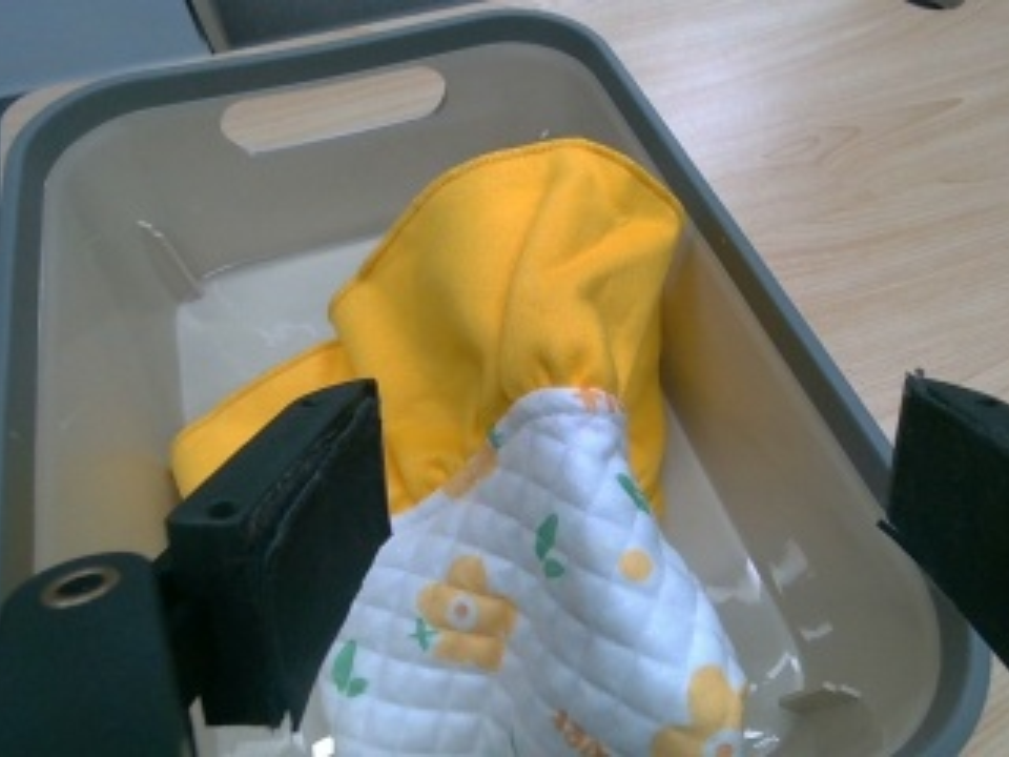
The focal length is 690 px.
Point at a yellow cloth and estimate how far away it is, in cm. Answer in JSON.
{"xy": [499, 301], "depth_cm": 17.3}
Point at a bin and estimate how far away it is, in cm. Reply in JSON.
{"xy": [190, 231], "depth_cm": 26.9}
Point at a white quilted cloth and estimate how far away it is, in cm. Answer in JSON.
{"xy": [531, 641], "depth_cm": 16.4}
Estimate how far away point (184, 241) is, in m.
0.27
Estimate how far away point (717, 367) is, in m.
0.22
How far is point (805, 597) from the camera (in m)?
0.20
